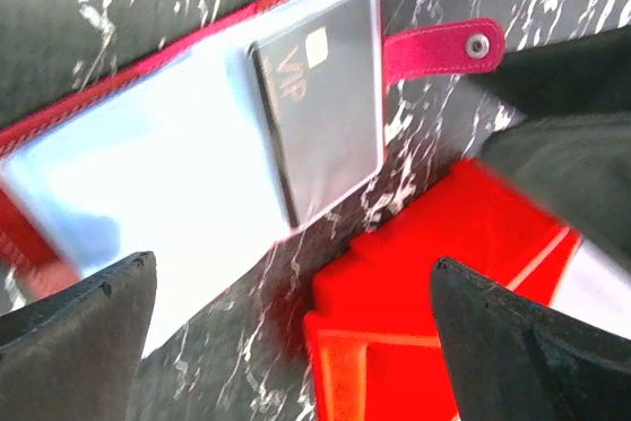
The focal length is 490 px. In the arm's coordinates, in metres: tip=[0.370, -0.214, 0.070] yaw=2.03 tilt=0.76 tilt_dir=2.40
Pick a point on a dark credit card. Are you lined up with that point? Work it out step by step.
Dark credit card: pixel (316, 59)
Where the gripper would land, going straight down: (214, 203)
Error right in the image ≈ 0.045 m
Error up in the image ≈ 0.043 m
Image right, in the arm's axes = (cos(yaw), sin(yaw)) = (cos(2.03), sin(2.03)) = (-0.443, 0.896)
Image up, in the arm's axes = (-sin(yaw), cos(yaw)) = (-0.896, -0.443)
Move = error right × image right + error up × image up = 0.045 × (-0.443, 0.896) + 0.043 × (-0.896, -0.443) = (-0.058, 0.021) m
Goal = tip + move = (0.370, -0.214) + (-0.058, 0.021) = (0.312, -0.193) m
Length of the move = √((-0.058)² + 0.021²) = 0.062 m
Lined up (within 0.02 m)? 0.062 ≥ 0.02, so no
